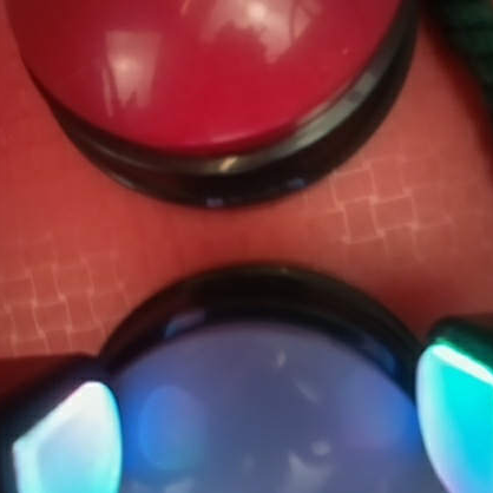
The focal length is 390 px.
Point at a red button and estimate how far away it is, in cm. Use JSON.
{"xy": [190, 53], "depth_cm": 6.0}
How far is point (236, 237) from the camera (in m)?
0.091
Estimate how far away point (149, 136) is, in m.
0.063
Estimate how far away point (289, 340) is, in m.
0.066
